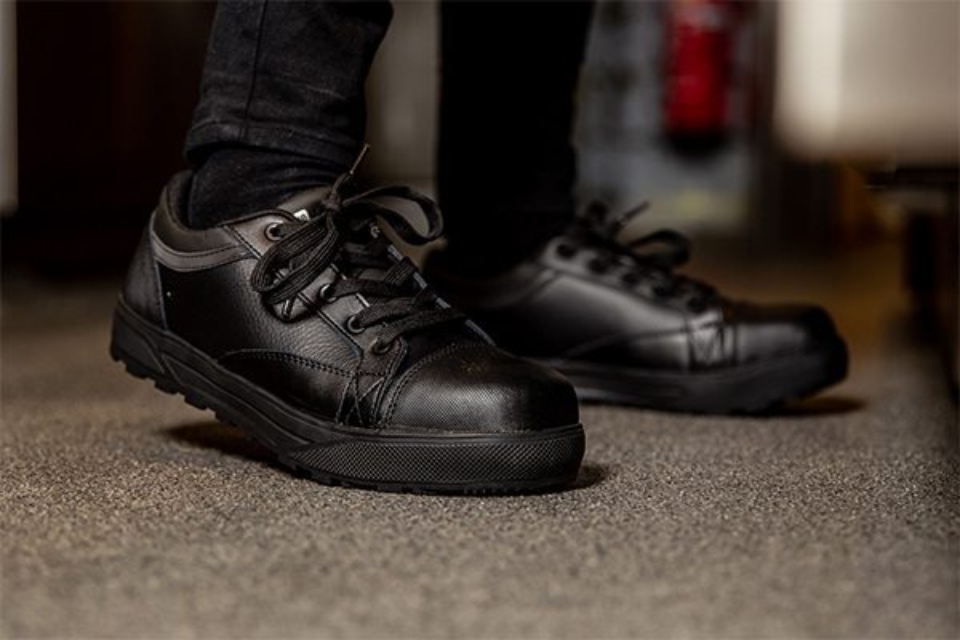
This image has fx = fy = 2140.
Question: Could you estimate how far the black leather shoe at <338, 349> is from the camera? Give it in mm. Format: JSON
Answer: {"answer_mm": 1145}

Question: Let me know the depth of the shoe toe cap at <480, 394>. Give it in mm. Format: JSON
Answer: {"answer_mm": 1115}

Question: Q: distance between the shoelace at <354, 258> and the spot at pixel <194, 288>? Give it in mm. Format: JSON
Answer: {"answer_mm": 103}

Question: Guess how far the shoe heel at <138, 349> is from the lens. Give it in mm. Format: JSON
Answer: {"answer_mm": 1236}

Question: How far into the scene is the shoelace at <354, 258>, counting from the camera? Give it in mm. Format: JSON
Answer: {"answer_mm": 1162}

